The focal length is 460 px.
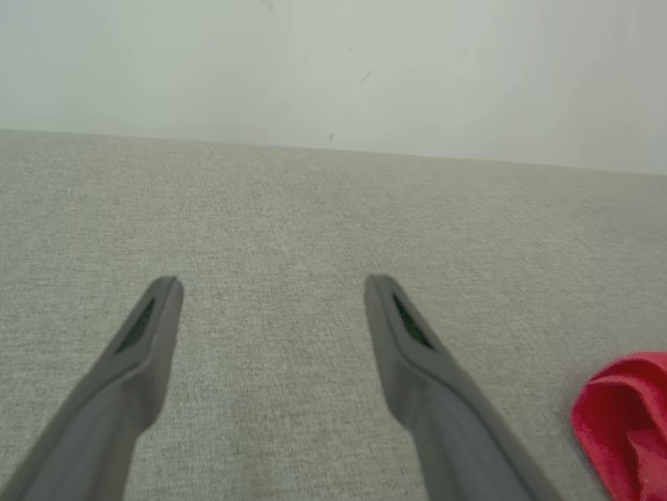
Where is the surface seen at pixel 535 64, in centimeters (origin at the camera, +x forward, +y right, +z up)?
(73.2, 30.6, 28.5)

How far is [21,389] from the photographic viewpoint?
159 mm

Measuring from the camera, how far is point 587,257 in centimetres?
32.7

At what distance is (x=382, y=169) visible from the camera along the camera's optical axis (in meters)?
0.39

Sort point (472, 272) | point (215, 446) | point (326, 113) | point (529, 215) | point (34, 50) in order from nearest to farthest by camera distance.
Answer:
point (215, 446) → point (472, 272) → point (529, 215) → point (34, 50) → point (326, 113)

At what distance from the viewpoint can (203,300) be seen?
21.4 cm

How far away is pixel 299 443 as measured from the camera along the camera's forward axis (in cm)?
17.3

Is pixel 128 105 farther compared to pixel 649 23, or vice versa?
pixel 649 23

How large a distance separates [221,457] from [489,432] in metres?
0.12

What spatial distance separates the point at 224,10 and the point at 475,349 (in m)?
0.51

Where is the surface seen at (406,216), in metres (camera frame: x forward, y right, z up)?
(0.319, 0.048, 0.023)

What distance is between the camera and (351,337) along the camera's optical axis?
0.711 feet

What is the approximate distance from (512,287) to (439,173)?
0.15 meters

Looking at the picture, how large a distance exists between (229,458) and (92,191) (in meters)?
0.19

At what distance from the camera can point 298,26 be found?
0.59m

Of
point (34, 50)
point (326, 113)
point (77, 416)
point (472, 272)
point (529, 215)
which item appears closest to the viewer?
point (77, 416)

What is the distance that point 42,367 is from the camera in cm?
16.7

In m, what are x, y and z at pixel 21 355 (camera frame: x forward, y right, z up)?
(0.169, -0.125, -0.043)

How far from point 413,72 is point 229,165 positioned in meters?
0.44

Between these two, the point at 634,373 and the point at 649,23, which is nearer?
the point at 634,373

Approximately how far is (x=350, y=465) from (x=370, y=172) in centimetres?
25.4

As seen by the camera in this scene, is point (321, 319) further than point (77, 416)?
Yes

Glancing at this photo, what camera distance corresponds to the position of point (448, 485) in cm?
6.8
